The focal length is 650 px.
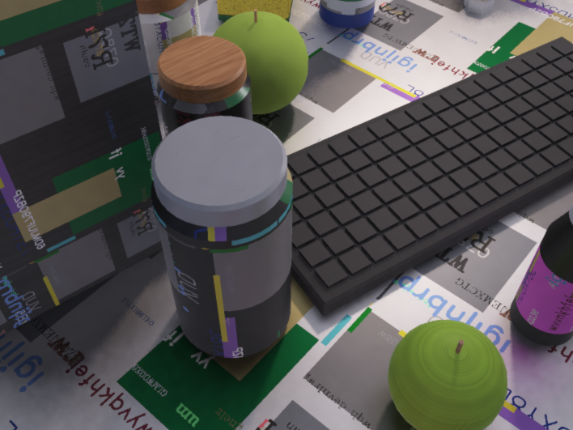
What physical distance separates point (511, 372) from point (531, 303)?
4.5 centimetres

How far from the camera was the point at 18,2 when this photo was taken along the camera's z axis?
28.9cm

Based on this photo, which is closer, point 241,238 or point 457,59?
point 241,238

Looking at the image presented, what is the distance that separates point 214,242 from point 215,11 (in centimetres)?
40.8

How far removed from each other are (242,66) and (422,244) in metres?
0.17

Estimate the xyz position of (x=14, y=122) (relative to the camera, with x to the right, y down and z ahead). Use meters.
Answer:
(-0.134, -0.045, 0.325)

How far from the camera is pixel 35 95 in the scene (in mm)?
323

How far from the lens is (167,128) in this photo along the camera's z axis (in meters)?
0.47

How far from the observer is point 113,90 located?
349mm

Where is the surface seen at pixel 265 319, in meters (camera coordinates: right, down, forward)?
(-0.012, 0.060, 0.378)

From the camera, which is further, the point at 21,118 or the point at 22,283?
the point at 22,283

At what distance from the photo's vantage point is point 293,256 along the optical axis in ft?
1.44

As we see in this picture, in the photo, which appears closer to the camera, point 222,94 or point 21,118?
point 21,118

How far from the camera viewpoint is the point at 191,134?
0.33 m

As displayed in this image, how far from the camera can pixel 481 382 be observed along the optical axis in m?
0.33

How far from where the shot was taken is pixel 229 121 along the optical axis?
339 mm

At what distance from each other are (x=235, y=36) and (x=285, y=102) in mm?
64
